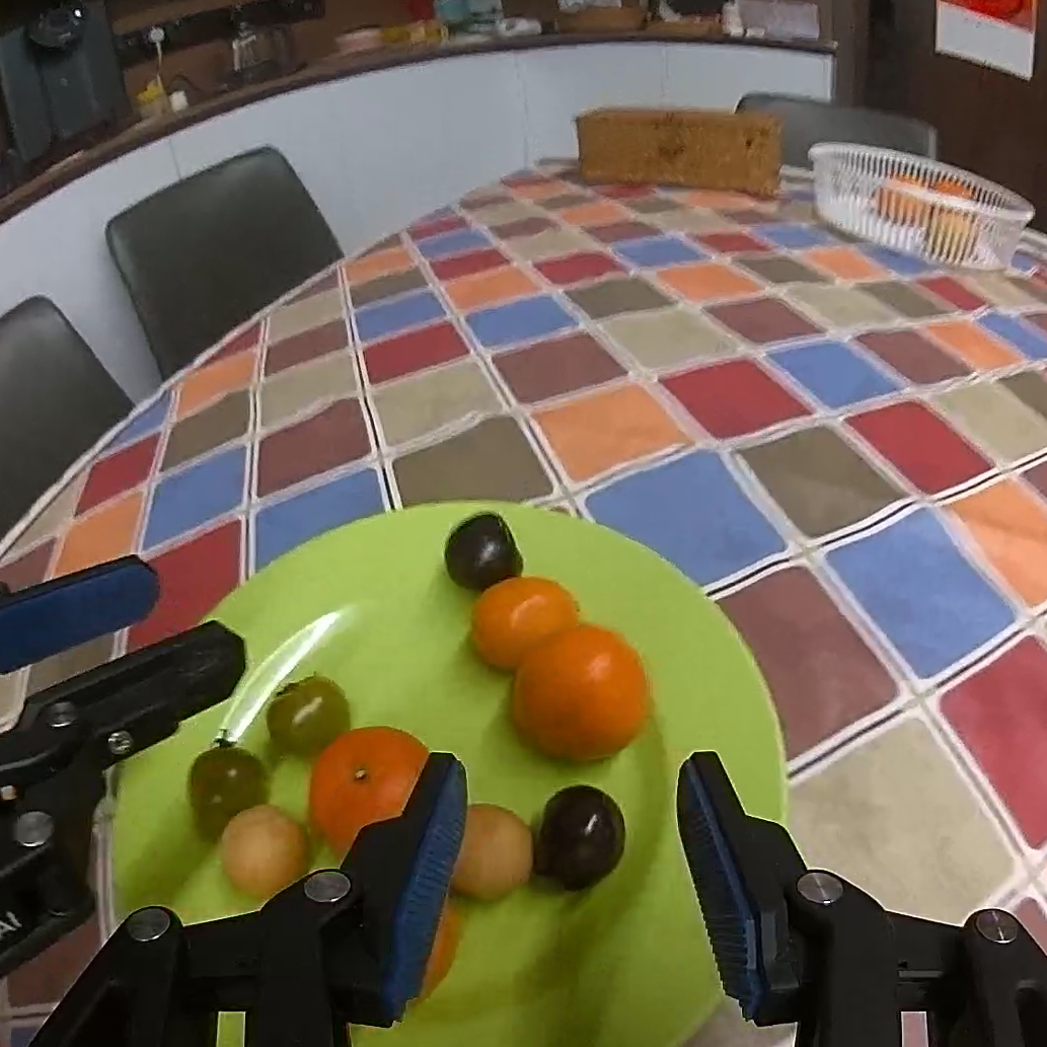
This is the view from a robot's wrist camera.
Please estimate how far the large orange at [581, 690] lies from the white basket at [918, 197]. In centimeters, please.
56.6 centimeters

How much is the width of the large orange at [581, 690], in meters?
0.041 meters

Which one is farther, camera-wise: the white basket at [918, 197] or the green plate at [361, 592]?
the white basket

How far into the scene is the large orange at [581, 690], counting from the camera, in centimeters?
17.0 centimeters

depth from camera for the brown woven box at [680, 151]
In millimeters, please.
604 millimeters

